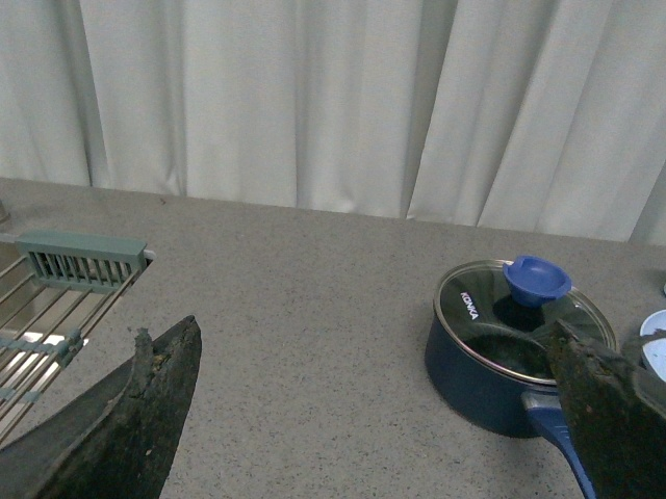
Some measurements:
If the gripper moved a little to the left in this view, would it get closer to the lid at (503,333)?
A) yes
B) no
B) no
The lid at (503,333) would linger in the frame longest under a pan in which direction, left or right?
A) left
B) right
B) right
